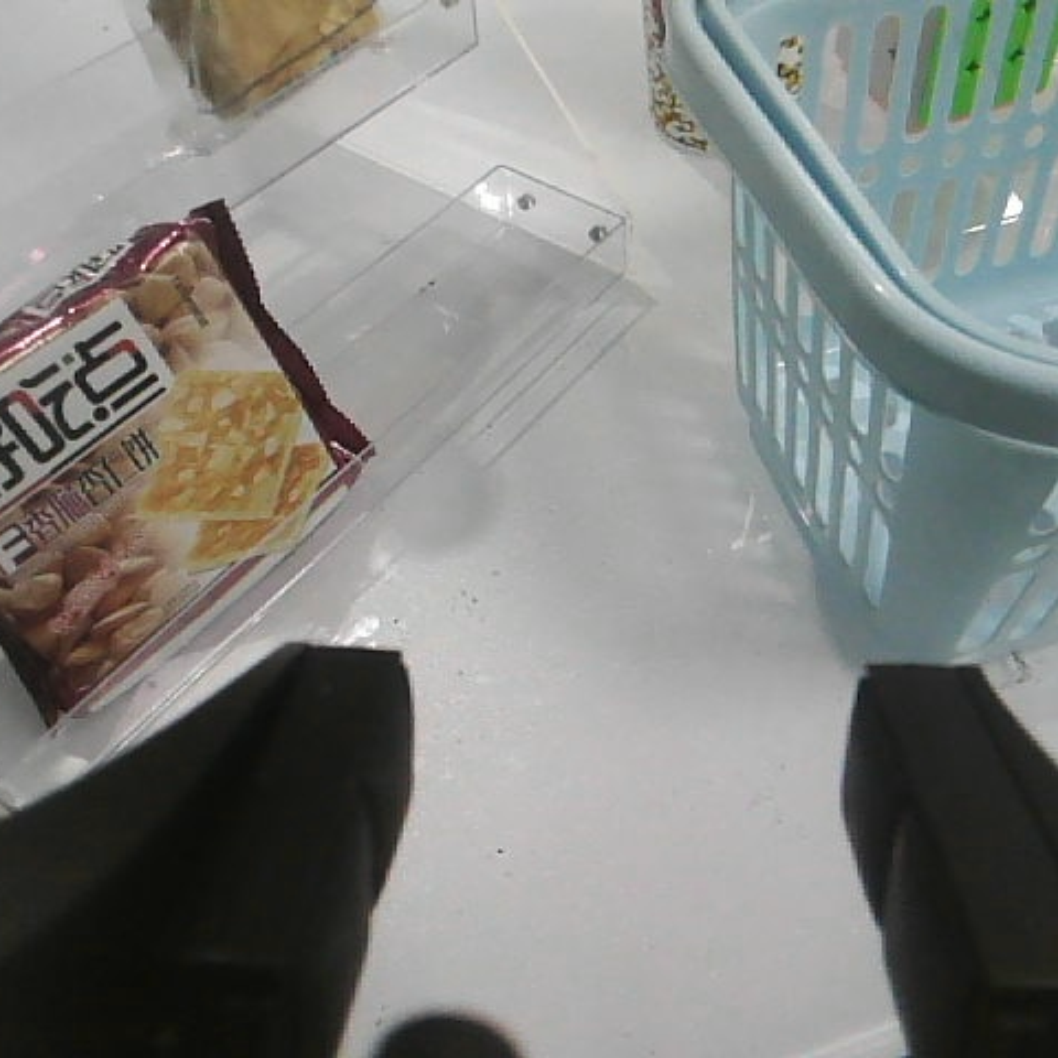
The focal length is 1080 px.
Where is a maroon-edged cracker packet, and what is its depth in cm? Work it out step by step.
Location: (139, 439)
Edge pixels: (19, 311), (223, 596)
Apparent size = √((223 − 19)² + (596 − 311)²) = 350 px
True size ≈ 11.8 cm
Depth = focal length × true size / apparent size = 1080 × 11.8 / 350 = 36.4 cm
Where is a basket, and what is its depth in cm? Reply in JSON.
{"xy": [1041, 232], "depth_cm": 49.6}
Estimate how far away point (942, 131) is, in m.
0.431
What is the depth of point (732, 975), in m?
0.331
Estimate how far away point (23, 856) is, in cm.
7.3
